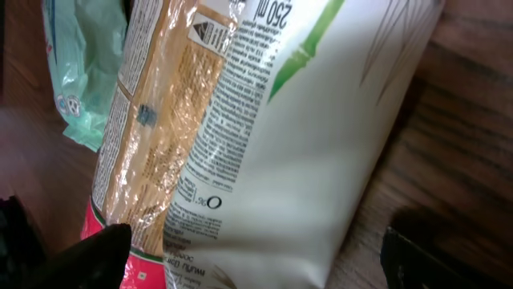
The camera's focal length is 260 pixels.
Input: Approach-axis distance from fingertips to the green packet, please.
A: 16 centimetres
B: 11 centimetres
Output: B
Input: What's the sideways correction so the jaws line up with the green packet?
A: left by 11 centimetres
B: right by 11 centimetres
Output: A
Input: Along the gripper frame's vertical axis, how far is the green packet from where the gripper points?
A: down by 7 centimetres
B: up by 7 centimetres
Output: B
